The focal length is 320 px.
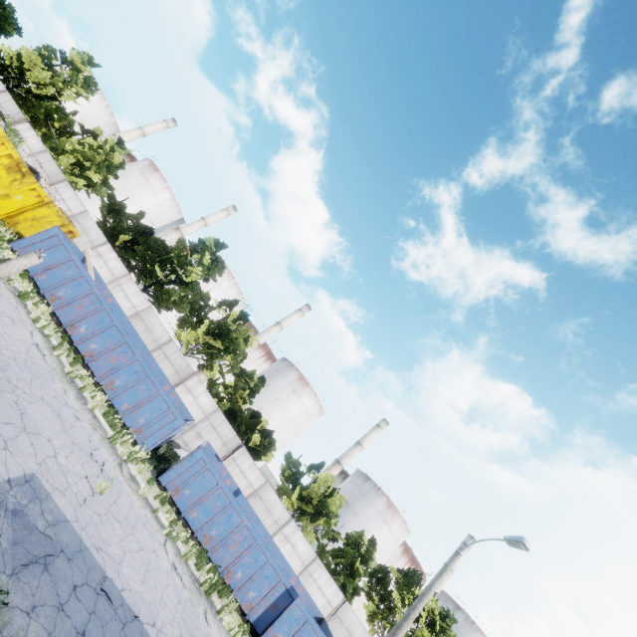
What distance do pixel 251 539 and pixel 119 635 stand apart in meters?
8.47

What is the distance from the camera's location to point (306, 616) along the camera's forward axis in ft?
45.5

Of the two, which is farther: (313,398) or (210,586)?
(313,398)

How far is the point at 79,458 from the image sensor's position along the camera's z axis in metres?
9.32

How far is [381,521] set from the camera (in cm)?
5053

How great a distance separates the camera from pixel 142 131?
59.2 metres

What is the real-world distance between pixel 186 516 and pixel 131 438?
4.17 meters

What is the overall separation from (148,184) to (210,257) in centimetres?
4069

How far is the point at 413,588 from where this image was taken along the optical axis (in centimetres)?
2539

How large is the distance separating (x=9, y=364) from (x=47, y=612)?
21.7ft

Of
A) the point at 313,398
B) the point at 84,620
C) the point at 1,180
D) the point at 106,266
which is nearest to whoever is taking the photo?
the point at 84,620

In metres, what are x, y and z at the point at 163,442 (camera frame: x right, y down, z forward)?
(-8.09, 6.47, 16.64)

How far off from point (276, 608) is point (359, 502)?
142 feet

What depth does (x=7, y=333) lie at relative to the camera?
392 inches

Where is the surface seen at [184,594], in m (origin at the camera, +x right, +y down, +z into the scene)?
(-4.26, 8.79, 10.13)

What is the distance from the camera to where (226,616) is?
11734 mm

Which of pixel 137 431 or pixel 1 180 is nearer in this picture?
pixel 137 431

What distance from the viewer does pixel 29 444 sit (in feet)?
25.0

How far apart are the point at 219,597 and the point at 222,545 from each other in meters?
1.75

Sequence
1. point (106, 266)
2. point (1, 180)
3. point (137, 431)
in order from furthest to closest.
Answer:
point (106, 266) > point (1, 180) > point (137, 431)

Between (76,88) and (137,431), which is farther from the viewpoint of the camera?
(76,88)

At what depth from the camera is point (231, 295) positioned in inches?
2227

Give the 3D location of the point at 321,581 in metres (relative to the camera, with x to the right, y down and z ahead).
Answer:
(0.22, 16.93, 20.48)
